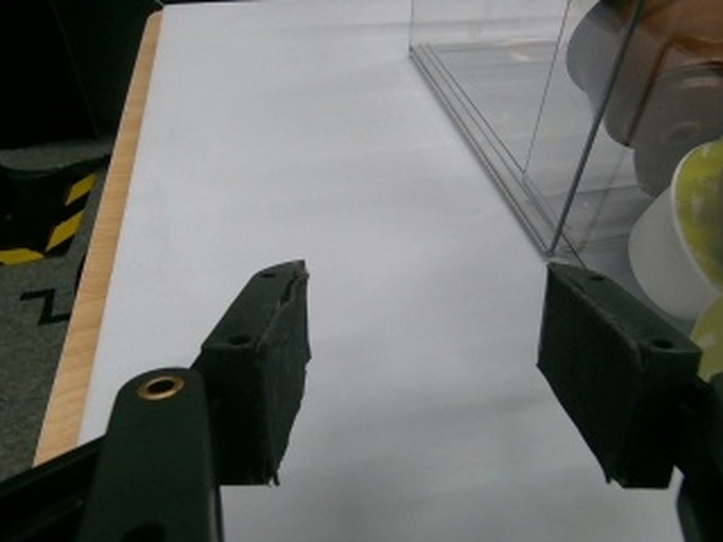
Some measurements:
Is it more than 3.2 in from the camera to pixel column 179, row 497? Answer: nope
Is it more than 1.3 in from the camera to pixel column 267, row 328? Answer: yep
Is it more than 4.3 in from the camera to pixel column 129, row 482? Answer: nope
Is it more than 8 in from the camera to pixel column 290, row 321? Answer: nope
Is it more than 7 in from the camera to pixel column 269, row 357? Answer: nope
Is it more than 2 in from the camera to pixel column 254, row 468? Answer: yep
